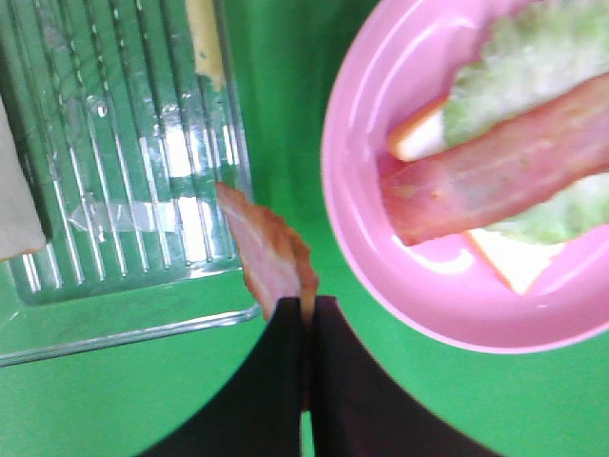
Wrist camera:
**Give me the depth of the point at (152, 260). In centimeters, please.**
approx. 24.3 centimeters

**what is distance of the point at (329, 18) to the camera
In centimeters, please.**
approx. 22.2 centimeters

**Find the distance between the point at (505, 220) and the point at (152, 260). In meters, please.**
approx. 0.177 meters

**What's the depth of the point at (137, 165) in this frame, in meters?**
approx. 0.231 meters

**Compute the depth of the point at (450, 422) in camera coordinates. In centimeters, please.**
approx. 28.8 centimeters

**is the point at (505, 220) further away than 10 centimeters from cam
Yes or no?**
yes

